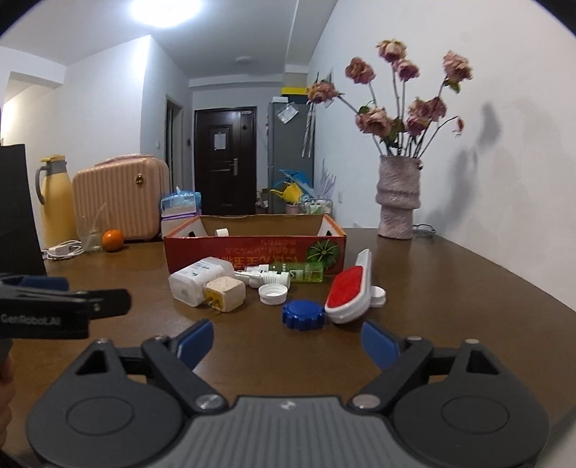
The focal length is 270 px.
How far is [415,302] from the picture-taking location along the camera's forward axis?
376mm

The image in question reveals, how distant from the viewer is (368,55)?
1.19m

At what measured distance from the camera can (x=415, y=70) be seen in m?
0.45

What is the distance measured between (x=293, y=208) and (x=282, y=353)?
8.653 ft

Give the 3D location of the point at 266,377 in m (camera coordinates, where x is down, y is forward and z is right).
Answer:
(0.111, 0.236, -0.022)

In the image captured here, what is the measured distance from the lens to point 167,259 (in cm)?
46.3

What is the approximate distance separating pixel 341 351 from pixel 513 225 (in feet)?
1.84

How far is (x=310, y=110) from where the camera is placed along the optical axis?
2877 millimetres

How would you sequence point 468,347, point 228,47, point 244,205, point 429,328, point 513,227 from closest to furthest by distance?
point 468,347
point 429,328
point 513,227
point 228,47
point 244,205

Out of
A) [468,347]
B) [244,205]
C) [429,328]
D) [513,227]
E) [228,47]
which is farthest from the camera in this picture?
[244,205]

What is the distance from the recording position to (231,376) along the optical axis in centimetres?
23.6

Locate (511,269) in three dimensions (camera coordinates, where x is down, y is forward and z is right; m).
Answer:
(0.021, 0.493, 0.545)

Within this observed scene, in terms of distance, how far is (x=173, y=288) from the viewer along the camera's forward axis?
0.37 meters

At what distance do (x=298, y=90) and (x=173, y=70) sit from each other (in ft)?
6.36

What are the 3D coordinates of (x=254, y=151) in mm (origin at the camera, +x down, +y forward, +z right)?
(-1978, 4565, -645)

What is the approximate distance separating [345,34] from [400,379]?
229.4cm

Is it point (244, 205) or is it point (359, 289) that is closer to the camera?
point (359, 289)

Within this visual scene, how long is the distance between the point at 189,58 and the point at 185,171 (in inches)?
77.34

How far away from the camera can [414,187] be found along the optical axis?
676mm

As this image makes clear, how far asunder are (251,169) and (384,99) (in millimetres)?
3829

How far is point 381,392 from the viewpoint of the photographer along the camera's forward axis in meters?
0.06

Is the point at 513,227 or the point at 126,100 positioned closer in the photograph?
the point at 513,227

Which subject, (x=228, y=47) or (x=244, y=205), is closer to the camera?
(x=228, y=47)
